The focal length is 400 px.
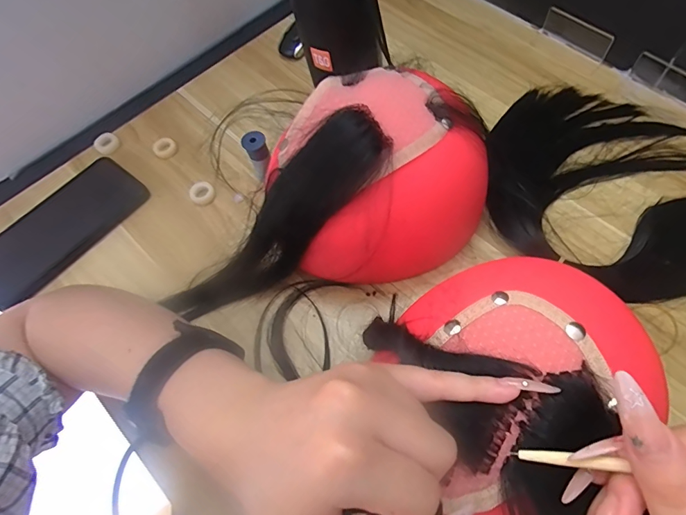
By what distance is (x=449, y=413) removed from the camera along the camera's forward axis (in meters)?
0.200

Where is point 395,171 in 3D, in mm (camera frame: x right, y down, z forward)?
(36, -57, 267)

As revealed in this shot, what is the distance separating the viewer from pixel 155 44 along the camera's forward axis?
42.2cm

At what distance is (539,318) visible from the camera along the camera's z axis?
0.671ft

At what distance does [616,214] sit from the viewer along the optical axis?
35.5cm

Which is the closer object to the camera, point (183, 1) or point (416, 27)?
point (183, 1)

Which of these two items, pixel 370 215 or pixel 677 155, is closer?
pixel 370 215

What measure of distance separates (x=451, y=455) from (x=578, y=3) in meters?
0.648

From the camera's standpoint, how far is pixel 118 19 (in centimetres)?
34.5

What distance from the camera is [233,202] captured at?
413 millimetres

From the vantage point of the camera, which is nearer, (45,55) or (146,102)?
(45,55)

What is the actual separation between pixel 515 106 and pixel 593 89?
91mm

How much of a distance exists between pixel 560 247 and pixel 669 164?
160 mm

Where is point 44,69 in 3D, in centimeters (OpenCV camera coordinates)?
(-23.5, -14.9, 33.9)

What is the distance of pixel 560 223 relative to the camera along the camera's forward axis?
0.356 m

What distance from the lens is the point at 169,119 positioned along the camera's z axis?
0.467 metres

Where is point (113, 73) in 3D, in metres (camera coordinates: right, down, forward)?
(-0.225, -0.181, 0.417)

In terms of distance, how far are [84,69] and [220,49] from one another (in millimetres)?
177

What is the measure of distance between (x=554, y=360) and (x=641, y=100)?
0.374 metres

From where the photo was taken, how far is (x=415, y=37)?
448 mm

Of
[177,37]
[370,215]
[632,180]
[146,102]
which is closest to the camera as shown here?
[370,215]

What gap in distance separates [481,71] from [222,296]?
0.370 meters

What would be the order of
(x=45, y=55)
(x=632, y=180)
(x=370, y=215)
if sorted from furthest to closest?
(x=632, y=180) > (x=45, y=55) > (x=370, y=215)
